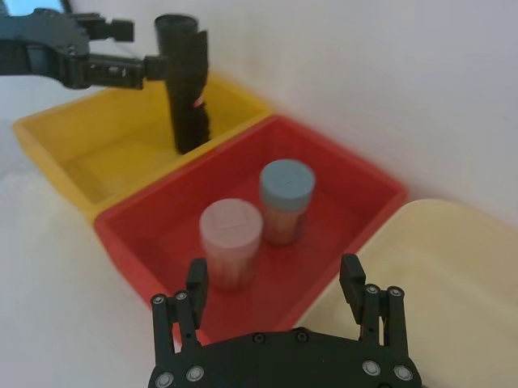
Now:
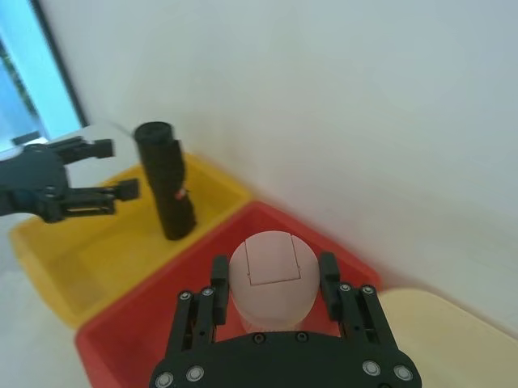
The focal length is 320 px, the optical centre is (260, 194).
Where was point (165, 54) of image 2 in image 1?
out of view
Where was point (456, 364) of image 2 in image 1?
[418, 266]
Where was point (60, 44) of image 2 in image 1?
out of view
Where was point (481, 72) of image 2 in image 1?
out of view
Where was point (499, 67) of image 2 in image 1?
out of view
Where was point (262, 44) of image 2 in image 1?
out of view
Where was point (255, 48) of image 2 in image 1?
out of view
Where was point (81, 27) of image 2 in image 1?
out of view
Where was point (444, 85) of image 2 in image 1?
out of view
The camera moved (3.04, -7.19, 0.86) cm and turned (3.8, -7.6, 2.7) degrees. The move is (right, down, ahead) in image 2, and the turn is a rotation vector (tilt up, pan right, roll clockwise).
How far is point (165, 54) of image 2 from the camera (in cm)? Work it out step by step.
Same point in image 1: out of view, so can't triangulate
Estimated depth ≈ 46.3 cm
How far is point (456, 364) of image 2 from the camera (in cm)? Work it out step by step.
Same point in image 1: (418, 266)
Lens distortion: small
With the camera's turn undone = (418, 266) rotated by (-3.8, 7.6, -2.7) degrees = (483, 286)
Disparity in y = 286 - 364 = -78 px
Pixels from centre = 286 - 194 = 92 px
Depth = (focal length * move down - pixels from centre * move ahead) / disparity = (320 * (-7.19) - 92 * 0.86) / (-78) = (-2300.8 - 79.12) / (-78) = -2379.92 / (-78) = 30.5 cm
